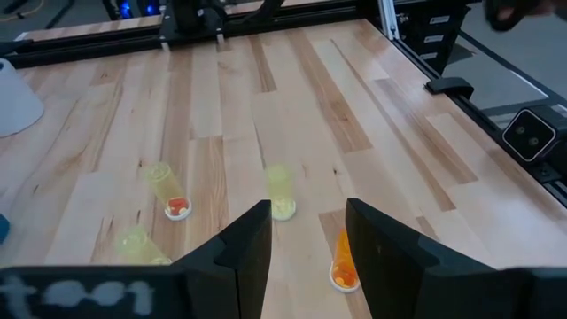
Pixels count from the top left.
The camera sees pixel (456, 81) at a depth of 16 in.
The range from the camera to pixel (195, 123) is 15 in.
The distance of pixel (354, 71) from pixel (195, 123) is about 10 in.
